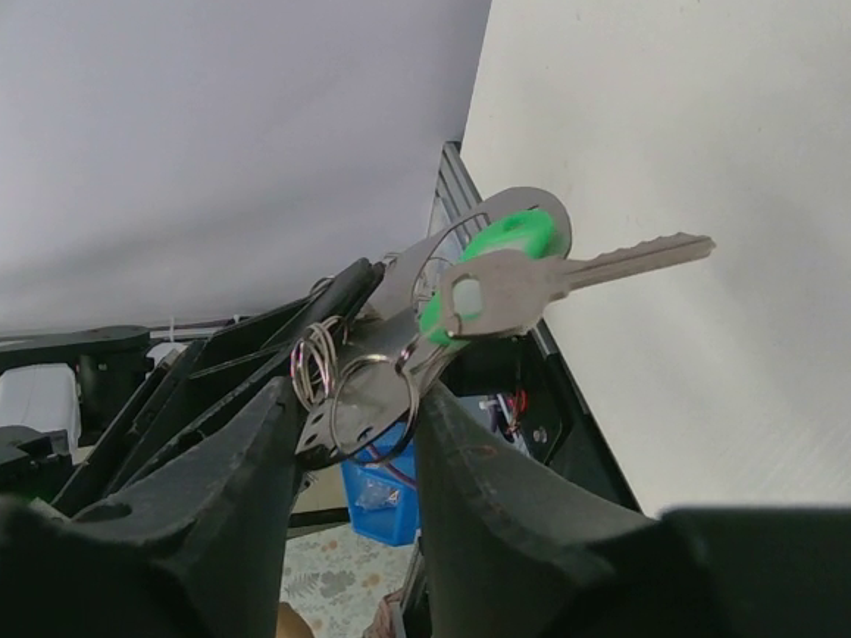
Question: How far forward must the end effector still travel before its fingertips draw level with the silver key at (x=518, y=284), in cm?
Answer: 2.0 cm

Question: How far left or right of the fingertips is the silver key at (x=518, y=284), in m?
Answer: right by 0.039 m

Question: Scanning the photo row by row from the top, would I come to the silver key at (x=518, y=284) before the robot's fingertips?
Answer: yes

